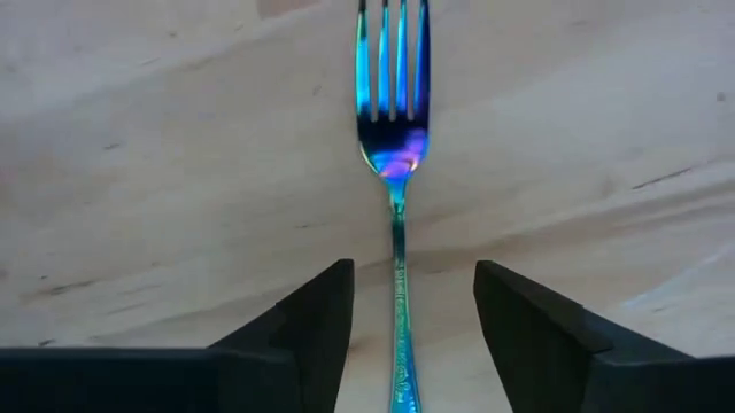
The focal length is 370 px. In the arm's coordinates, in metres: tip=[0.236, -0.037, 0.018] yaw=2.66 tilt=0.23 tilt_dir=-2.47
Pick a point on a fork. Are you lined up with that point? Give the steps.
Fork: pixel (394, 135)
Spot straight below the gripper: (390, 250)
Error right in the image ≈ 0.001 m
Error up in the image ≈ 0.043 m
Image right, in the arm's axes = (cos(yaw), sin(yaw)) = (cos(2.66), sin(2.66)) = (-0.886, 0.463)
Image up, in the arm's axes = (-sin(yaw), cos(yaw)) = (-0.463, -0.886)
Move = error right · image right + error up · image up = 0.001 · (-0.886, 0.463) + 0.043 · (-0.463, -0.886) = (-0.021, -0.038) m
New position = tip + move = (0.236, -0.037) + (-0.021, -0.038) = (0.215, -0.075) m
Distance to move = √((-0.021)² + (-0.038)²) = 0.043 m
Lined up (within 0.02 m)? 0.043 ≥ 0.02, so no
